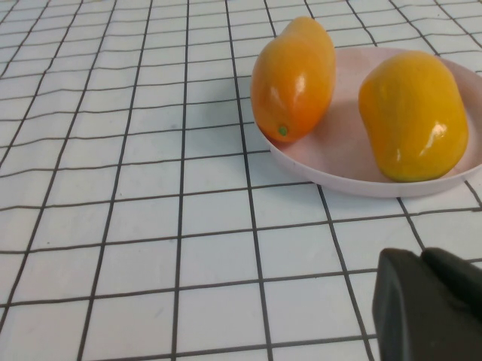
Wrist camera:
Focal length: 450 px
<question>the depth at the pink plate @ (x=334, y=157)?</question>
<answer>The pink plate @ (x=334, y=157) has a depth from the camera of 33 centimetres.</answer>
<question>For a two-finger grasp, how wide is the fruit @ (x=294, y=71)?</question>
<answer>For the fruit @ (x=294, y=71), the width is 6 centimetres.</answer>
<question>If I'm looking through this camera, how far away is the fruit @ (x=294, y=71)?</question>
<answer>From the lens, the fruit @ (x=294, y=71) is about 31 centimetres away.</answer>
